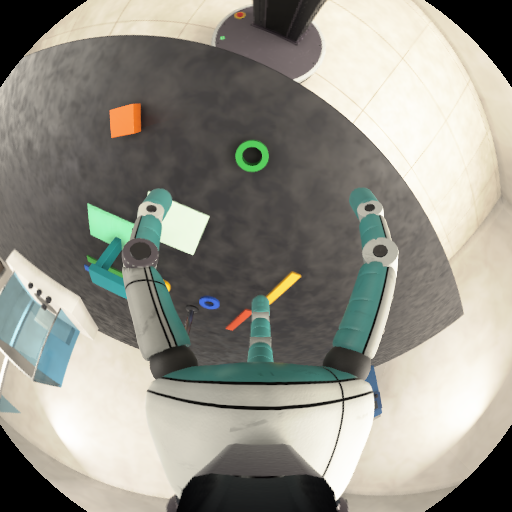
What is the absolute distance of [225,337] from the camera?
0.771 meters

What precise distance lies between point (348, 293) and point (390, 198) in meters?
0.329

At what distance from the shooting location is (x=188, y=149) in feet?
0.864

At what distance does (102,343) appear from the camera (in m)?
1.987

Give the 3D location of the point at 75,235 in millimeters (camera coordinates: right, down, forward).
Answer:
(-570, -65, 382)

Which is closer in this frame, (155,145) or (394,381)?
(155,145)

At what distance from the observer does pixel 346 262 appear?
1.433ft

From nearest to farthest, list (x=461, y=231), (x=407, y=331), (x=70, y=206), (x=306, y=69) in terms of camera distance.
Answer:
(x=70, y=206), (x=306, y=69), (x=407, y=331), (x=461, y=231)

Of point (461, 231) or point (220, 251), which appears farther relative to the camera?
point (461, 231)

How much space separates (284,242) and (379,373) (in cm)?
296.7

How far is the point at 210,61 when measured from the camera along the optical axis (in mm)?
160

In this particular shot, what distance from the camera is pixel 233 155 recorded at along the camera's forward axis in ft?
0.899

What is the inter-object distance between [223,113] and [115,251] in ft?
1.310

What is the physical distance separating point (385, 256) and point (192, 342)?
99.1 centimetres

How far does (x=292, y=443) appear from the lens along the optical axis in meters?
0.020

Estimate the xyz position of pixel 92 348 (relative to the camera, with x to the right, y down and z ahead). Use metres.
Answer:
(-2.570, 1.454, 1.826)

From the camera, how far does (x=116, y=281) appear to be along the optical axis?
31.4 centimetres

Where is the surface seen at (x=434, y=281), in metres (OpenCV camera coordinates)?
(0.741, 0.106, 0.506)

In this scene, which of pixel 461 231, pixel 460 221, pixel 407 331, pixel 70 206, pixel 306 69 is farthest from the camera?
pixel 461 231

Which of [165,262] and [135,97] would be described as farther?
[165,262]

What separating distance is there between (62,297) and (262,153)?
1.154 m

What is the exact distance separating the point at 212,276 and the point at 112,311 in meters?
0.684

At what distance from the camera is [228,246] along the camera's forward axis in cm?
40.9
